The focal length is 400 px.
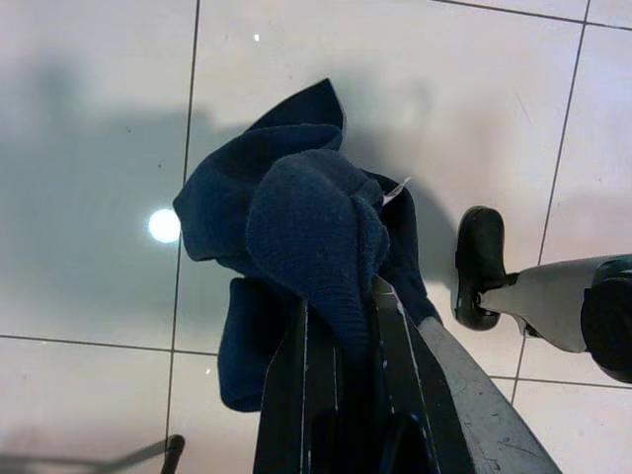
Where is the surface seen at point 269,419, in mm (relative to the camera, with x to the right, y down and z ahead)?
(-8, 31, 67)

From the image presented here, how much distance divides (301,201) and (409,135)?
1.841ft

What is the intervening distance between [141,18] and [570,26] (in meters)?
0.631

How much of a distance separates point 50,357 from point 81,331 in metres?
0.067

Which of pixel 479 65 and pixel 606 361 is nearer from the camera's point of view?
pixel 606 361

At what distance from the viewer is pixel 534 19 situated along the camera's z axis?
597 millimetres

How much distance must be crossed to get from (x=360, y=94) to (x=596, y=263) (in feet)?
1.243

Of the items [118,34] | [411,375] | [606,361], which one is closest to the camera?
[411,375]

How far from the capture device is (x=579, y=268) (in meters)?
0.388

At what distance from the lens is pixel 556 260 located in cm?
66.1

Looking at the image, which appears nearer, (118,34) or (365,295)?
(365,295)

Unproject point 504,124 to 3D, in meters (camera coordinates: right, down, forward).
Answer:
(0.286, -0.173, 0.619)

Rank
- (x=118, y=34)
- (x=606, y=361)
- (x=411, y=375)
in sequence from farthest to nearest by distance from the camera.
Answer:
1. (x=118, y=34)
2. (x=606, y=361)
3. (x=411, y=375)

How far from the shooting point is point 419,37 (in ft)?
1.920

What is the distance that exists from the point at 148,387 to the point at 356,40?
24.64 inches

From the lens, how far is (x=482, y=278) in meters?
0.621

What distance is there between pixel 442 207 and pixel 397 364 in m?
0.596

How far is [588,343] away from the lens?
0.351 meters

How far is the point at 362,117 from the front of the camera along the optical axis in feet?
1.964

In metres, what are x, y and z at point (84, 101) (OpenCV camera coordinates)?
(-0.334, -0.192, 0.564)

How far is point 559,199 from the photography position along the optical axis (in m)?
0.646

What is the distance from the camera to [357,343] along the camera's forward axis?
76mm
